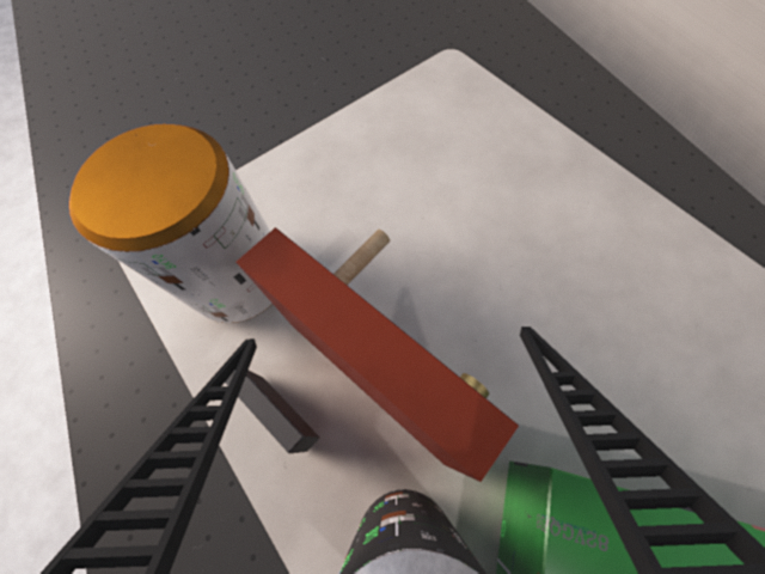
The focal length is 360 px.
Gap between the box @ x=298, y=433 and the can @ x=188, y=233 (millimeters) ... 41
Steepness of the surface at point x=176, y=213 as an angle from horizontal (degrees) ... 1
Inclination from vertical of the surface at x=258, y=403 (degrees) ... 90
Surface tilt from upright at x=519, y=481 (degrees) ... 0
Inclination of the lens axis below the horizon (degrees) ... 66
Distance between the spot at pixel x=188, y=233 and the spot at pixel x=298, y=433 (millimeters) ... 109
